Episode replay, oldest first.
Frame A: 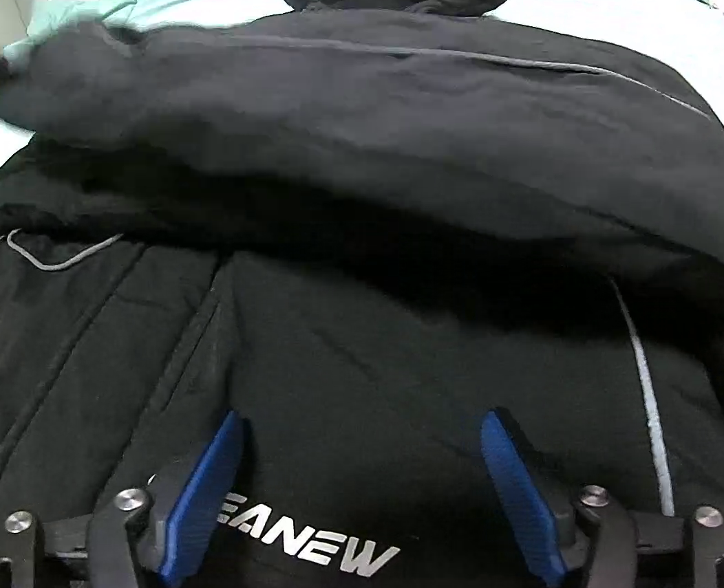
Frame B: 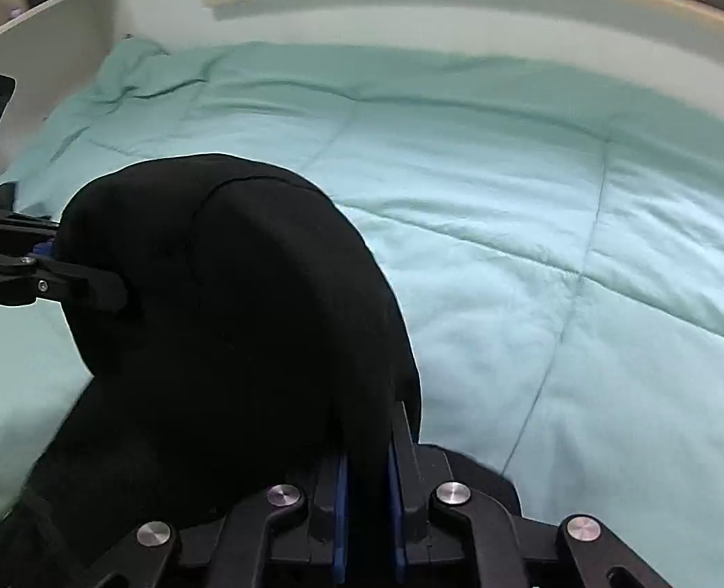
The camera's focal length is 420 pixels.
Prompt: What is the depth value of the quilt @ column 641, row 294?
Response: 0.392m

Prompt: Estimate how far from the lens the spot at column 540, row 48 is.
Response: 0.562m

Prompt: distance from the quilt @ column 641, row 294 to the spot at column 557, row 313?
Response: 0.105m

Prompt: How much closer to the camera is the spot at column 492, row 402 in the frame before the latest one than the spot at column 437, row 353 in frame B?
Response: 0.278m

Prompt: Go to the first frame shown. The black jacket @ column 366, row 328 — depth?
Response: 0.145m

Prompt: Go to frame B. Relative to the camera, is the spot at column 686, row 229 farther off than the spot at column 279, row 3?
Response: no

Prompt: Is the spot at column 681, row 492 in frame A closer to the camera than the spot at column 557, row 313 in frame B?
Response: yes

